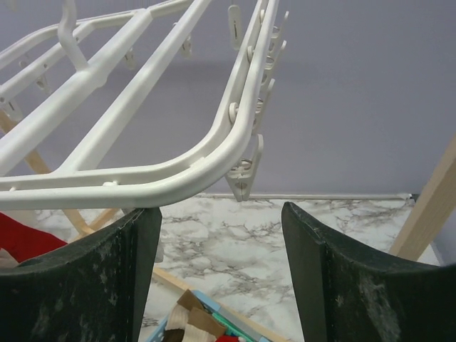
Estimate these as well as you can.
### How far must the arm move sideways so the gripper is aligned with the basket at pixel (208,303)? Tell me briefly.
Roughly 3.1 cm to the left for the basket.

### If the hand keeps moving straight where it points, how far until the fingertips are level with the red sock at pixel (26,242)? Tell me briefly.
10.1 cm or so.

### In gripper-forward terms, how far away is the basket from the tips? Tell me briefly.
Approximately 5.4 cm.

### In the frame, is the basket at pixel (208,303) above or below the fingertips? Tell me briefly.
In the frame, the basket at pixel (208,303) is below the fingertips.

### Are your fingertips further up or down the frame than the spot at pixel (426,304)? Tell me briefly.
In the frame, the fingertips appear further up.

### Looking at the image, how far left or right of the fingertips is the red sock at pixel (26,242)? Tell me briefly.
About 28.9 cm to the left.

